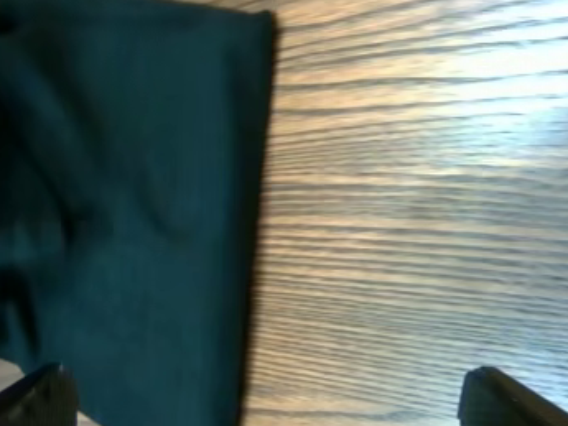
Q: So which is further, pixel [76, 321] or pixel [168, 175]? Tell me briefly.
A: Pixel [76, 321], I'd say.
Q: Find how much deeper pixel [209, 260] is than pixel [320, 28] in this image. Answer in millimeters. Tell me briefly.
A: By about 38 mm.
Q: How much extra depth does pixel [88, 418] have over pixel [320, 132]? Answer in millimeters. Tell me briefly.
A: 115 mm.
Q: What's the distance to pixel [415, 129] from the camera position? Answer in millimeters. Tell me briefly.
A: Its depth is about 188 mm.
